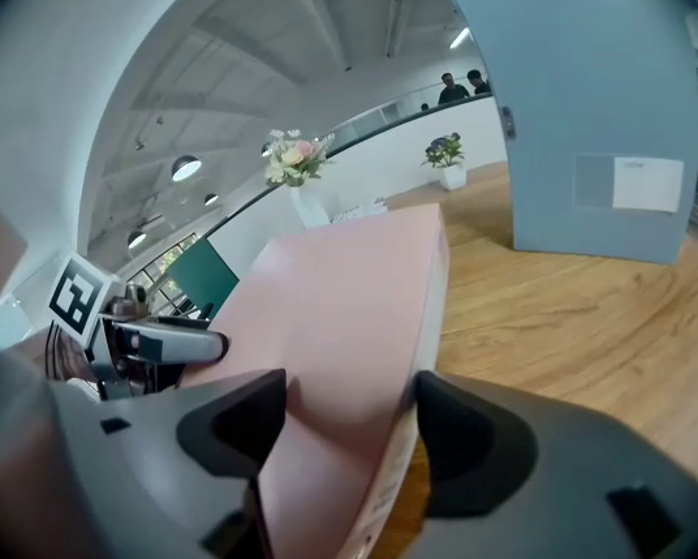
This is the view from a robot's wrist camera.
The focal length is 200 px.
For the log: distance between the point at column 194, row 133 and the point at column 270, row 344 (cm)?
Approximately 539.9 cm.
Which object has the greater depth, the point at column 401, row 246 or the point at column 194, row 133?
The point at column 194, row 133.
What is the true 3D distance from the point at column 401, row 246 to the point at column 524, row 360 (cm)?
Approximately 14.6 cm.
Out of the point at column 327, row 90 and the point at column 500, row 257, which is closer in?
The point at column 500, row 257.
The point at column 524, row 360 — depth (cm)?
Approximately 12.6 cm.
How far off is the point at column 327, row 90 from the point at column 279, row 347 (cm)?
Approximately 621.5 cm.
